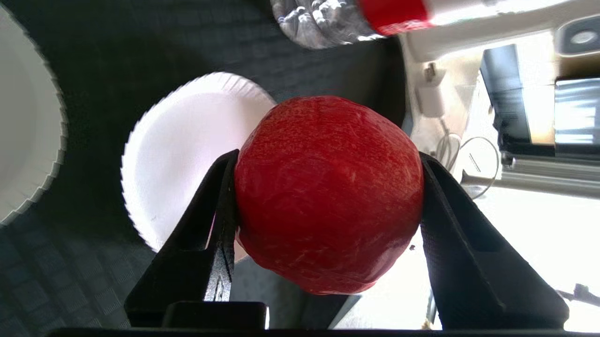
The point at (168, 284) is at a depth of 6.5 cm.
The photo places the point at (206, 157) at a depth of 18.5 cm.
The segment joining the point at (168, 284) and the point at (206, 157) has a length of 12.8 cm.
